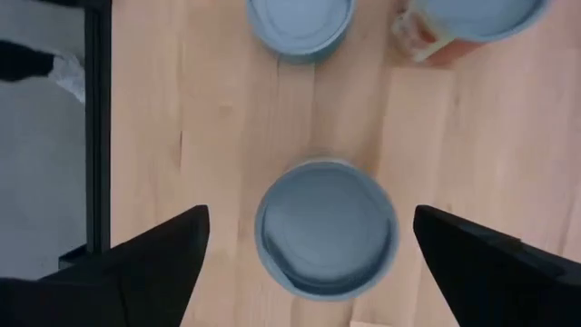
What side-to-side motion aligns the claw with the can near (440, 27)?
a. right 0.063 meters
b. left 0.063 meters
a
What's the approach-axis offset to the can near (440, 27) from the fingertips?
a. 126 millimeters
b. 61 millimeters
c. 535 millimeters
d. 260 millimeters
b
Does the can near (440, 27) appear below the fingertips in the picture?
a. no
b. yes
a
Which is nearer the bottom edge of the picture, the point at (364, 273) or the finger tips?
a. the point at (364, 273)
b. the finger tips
a
